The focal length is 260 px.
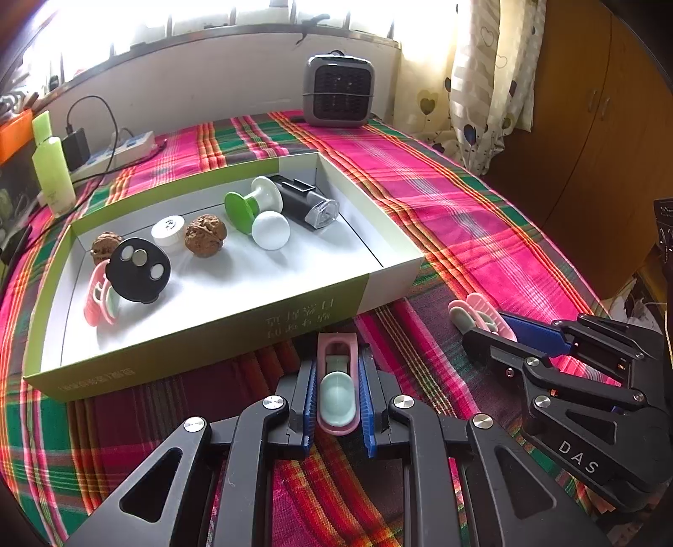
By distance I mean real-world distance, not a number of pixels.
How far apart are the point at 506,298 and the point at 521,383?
98 millimetres

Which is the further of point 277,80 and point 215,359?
point 277,80

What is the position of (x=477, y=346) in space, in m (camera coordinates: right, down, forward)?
(0.078, 0.033, 0.126)

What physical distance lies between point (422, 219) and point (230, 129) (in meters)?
0.36

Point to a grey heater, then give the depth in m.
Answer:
[339,91], 0.328 m

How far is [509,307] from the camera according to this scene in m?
0.16

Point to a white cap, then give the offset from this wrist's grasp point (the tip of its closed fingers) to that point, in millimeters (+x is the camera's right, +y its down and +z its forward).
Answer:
(168, 229), offset (-116, -74, 19)

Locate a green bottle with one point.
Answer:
(53, 168)

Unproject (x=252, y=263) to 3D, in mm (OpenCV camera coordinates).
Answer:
(-55, -15, 163)

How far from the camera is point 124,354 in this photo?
0.08 m

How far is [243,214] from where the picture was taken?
165 mm

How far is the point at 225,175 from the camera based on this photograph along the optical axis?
0.18 meters

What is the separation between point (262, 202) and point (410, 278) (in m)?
0.11

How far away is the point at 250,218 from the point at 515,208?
0.33 meters

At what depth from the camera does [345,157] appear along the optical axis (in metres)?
0.29

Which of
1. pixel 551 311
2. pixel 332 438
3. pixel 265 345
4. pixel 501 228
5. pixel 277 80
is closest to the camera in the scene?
pixel 332 438

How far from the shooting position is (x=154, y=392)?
0.10m

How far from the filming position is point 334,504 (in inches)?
3.25

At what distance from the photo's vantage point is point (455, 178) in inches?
11.85

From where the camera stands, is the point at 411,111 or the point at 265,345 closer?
the point at 265,345
